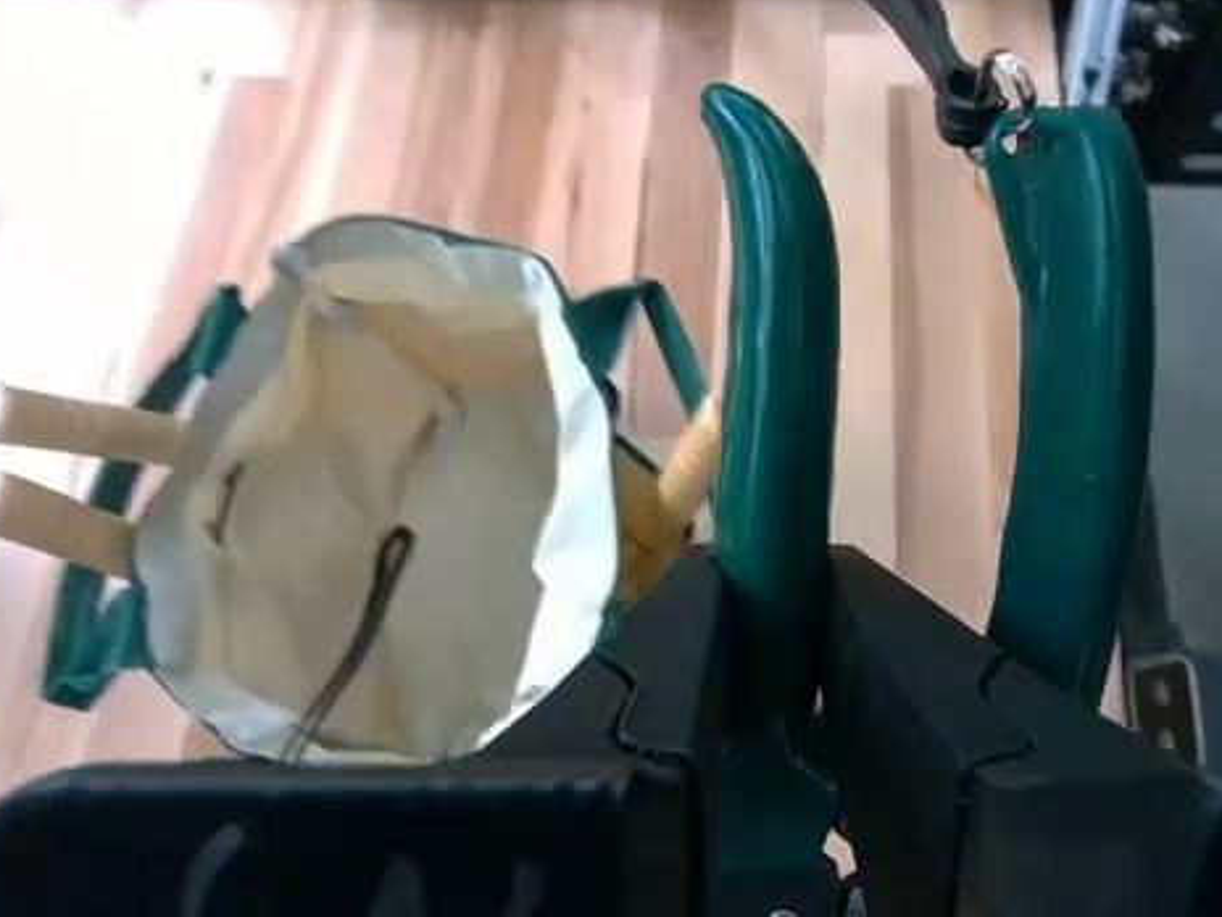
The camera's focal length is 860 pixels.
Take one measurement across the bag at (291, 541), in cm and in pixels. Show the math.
Actual size ≈ 21.6 cm
Edge pixels: (48, 668), (686, 338)
Size in the image = √((686 − 48)² + (668 − 338)²) = 718 px
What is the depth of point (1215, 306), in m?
1.38
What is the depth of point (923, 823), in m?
0.07
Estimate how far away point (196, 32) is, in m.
0.53
